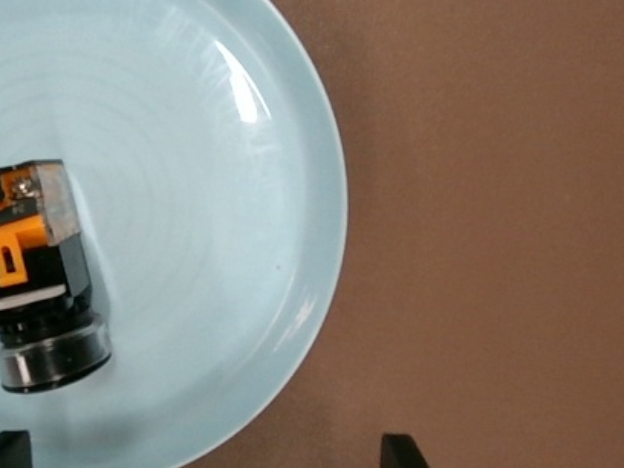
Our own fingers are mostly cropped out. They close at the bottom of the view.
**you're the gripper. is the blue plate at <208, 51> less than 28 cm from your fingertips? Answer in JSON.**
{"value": true}

